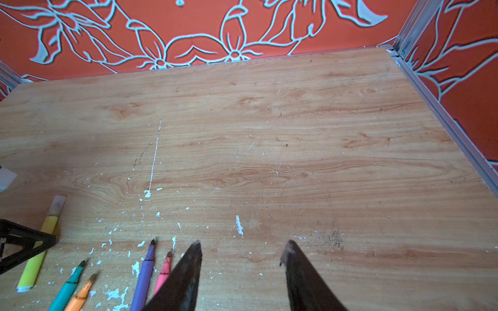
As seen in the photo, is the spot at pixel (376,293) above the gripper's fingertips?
No
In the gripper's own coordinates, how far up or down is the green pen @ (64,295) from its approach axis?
Down: 18.5 centimeters
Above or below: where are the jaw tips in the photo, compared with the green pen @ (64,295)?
Above
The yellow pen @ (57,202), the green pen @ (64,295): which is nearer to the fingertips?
The green pen
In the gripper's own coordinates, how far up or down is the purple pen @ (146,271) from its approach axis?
Down: 16.0 centimeters
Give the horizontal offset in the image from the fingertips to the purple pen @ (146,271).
Left: 13.2 centimeters
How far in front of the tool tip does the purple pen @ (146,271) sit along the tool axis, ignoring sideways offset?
8.4 centimeters
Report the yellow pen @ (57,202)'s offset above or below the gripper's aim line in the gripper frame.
Down: 13.6 centimeters
